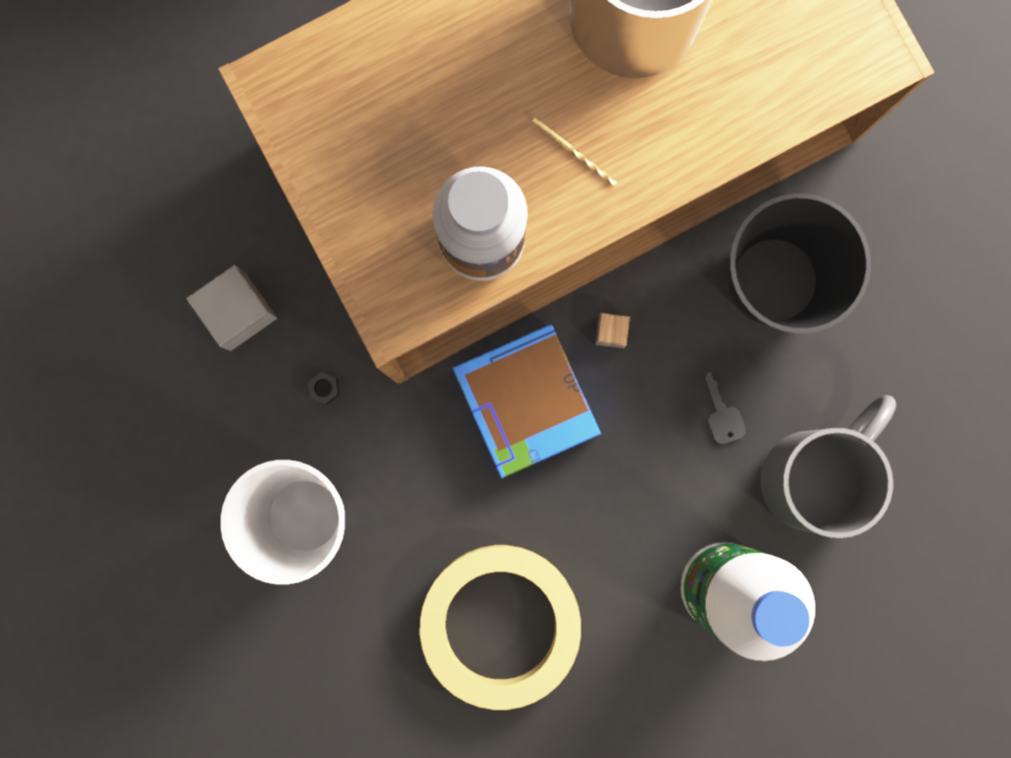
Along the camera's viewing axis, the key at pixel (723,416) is 37.6 in out.
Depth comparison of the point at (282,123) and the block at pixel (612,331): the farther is the block at pixel (612,331).
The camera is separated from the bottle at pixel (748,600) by 30.9 in.
